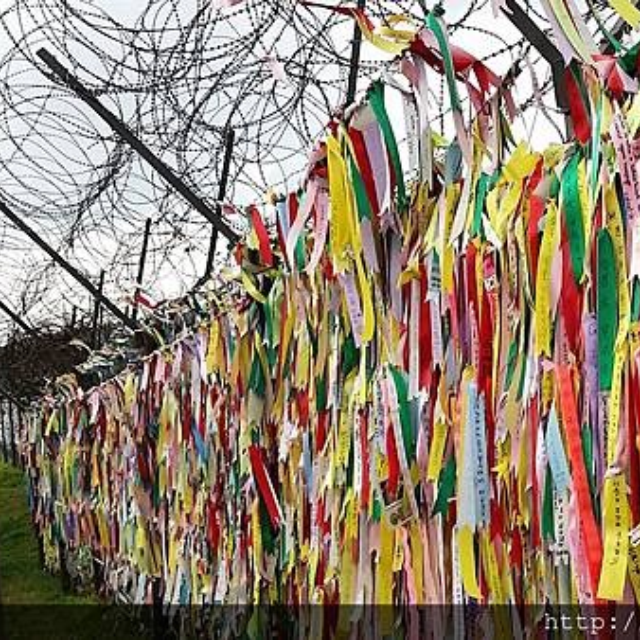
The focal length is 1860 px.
Operator: How wide do my fingers need to spread to hold the green ribbon at (x=606, y=305) in centimeters?
Robot: That'd be about 4 centimetres.
Operator: What's the depth to the green ribbon at (x=606, y=305) in centimeters?
Robot: 325 centimetres, roughly.
